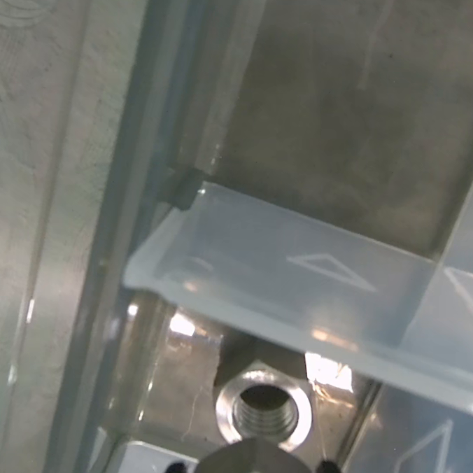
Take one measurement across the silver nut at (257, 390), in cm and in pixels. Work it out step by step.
True span ≈ 2.4 cm
Endpoints: (213, 385), (309, 398)
Span in pixels = √((309 − 213)² + (398 − 385)²) = 97 px
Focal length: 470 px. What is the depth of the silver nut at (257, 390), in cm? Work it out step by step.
Depth = focal length × true span ÷ span in pixels = 470 × 2.4 ÷ 97 = 11.6 cm
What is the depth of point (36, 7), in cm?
10.7
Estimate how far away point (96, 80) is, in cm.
11.0
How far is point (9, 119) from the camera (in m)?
0.114
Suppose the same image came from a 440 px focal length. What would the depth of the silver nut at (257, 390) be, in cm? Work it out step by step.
Depth = focal length × true span ÷ span in pixels = 440 × 2.4 ÷ 97 = 10.9 cm
